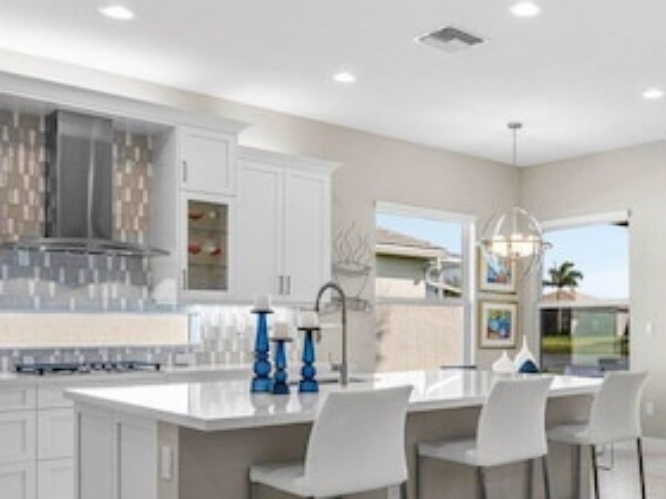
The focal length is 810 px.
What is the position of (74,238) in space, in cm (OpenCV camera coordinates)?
(-151, -5, 528)

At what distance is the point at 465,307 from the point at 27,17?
14.8 ft

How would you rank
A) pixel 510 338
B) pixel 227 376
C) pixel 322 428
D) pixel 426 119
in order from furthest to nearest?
pixel 510 338 > pixel 426 119 > pixel 227 376 > pixel 322 428

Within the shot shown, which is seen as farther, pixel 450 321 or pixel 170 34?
pixel 450 321

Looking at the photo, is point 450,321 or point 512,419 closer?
point 512,419

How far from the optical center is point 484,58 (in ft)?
16.6

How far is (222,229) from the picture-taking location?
5.92 m

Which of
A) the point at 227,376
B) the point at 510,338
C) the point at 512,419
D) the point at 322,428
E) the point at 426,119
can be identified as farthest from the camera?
the point at 510,338

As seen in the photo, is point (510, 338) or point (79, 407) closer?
point (79, 407)

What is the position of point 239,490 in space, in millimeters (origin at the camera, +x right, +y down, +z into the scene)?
(-342, 914, 3103)

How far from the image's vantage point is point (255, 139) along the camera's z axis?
659cm

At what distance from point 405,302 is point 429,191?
108 centimetres

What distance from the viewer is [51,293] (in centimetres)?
557

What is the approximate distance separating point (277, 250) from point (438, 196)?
2.07m

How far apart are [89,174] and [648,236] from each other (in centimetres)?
465

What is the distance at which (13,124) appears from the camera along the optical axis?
5415mm

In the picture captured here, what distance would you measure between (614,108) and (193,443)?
442cm

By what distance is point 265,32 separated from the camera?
489 cm

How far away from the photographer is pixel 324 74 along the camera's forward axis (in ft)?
18.5

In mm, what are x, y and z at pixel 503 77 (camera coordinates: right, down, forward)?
(1157, -1164, 5422)

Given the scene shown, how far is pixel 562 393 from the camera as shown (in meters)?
4.00

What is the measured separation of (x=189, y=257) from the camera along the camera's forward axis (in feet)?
18.9

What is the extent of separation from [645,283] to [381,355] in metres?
2.51
